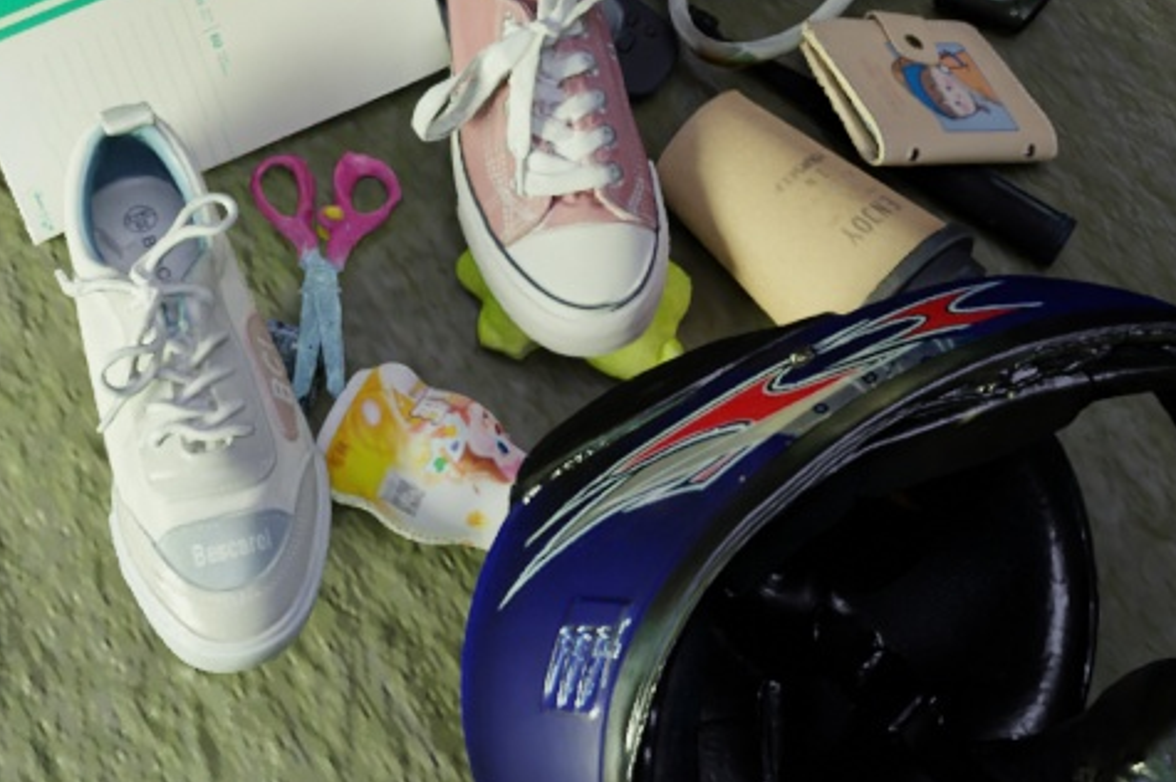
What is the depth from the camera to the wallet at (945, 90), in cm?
104.9
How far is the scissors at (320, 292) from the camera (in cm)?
99.6
